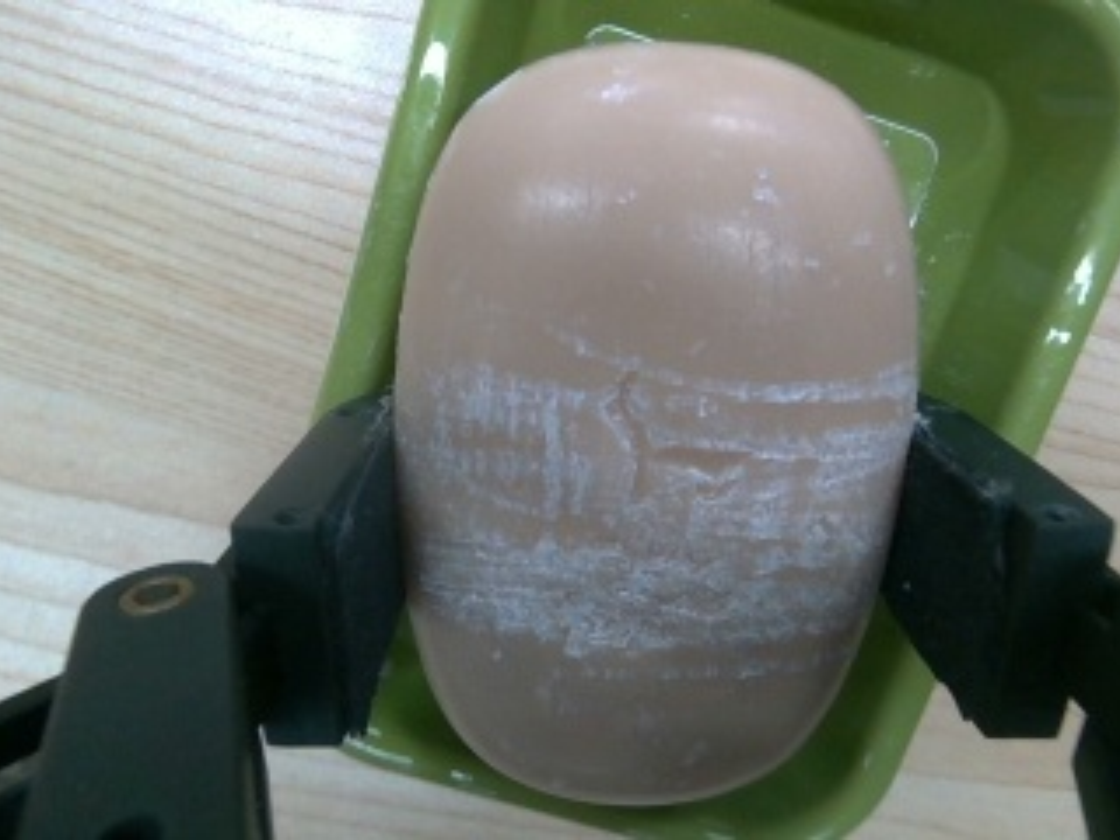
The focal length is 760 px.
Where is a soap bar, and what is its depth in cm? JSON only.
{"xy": [652, 376], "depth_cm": 6.9}
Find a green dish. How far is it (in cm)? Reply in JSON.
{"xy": [1009, 89], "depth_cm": 11.0}
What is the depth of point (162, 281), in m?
0.128
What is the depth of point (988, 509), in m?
0.072
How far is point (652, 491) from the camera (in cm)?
7.3
